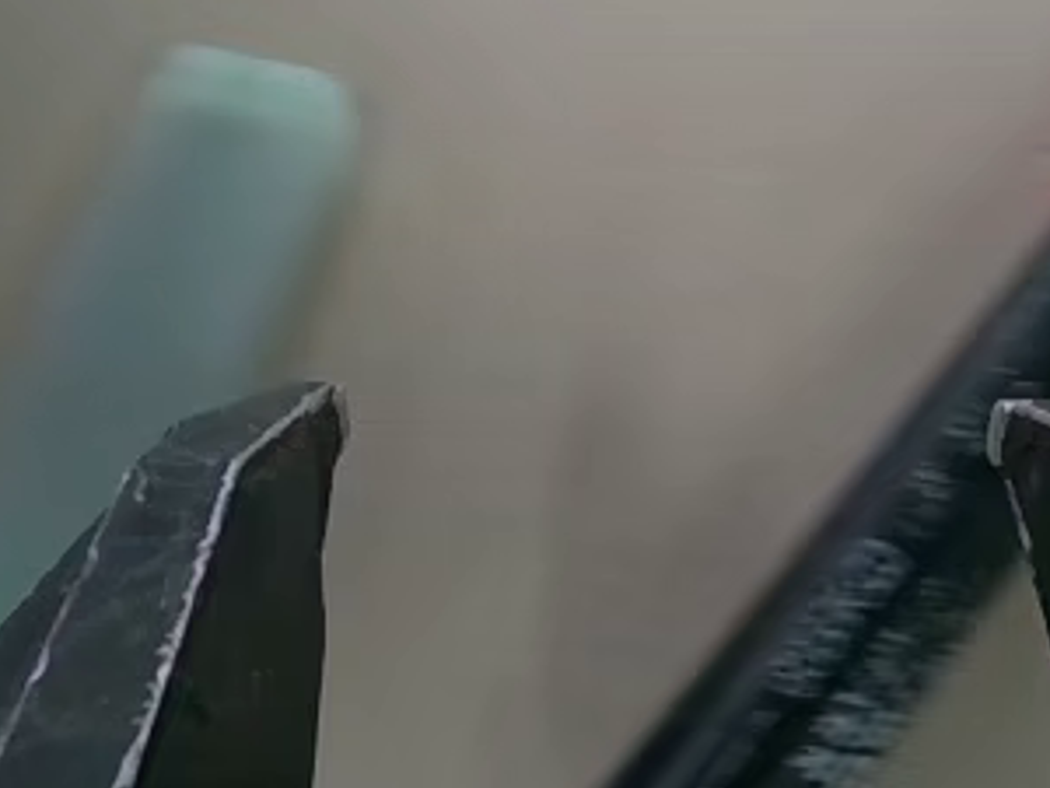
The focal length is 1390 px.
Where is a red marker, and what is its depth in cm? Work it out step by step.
Location: (936, 530)
Opposite edges: (863, 466), (1005, 575)
Span in the image = sqrt((1005 - 863)**2 + (575 - 466)**2) = 179 px
Real span ~ 1.6 cm
Distance from the camera = focal length * real span / span in the image = 1390 * 1.6 / 179 = 12.4 cm
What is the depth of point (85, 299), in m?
0.156
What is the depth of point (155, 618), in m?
0.066
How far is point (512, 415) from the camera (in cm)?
14.6
